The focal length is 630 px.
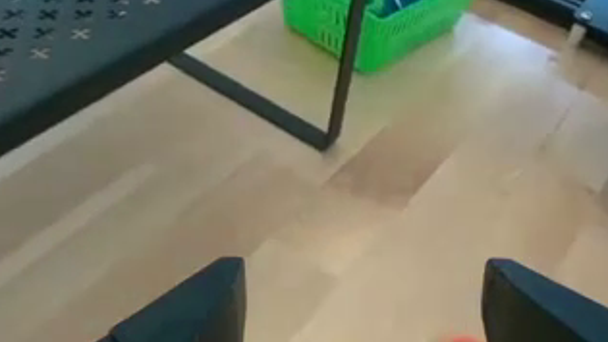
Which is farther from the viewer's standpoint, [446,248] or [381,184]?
[381,184]

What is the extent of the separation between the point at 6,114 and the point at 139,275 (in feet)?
0.54

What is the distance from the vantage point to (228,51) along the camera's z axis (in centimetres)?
47.5

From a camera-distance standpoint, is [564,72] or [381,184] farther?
[564,72]

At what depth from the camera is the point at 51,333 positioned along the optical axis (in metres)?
0.29

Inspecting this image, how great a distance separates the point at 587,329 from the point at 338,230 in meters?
0.28

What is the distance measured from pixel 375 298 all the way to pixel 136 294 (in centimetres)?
12.4

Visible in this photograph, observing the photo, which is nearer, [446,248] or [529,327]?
[529,327]

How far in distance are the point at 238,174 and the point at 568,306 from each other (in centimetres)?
30.9

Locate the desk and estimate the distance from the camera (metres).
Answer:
[456,192], 0.395 metres

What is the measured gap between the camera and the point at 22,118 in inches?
7.02

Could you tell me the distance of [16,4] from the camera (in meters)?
0.21

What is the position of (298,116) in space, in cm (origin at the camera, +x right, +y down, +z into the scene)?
(-0.4, -3.7, 42.7)

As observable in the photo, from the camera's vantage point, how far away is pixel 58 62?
0.632ft

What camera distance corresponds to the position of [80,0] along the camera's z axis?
22.2cm

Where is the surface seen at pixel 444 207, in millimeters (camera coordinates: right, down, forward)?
(87, 23, 384)

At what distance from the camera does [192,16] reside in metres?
0.22

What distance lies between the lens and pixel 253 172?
1.268ft
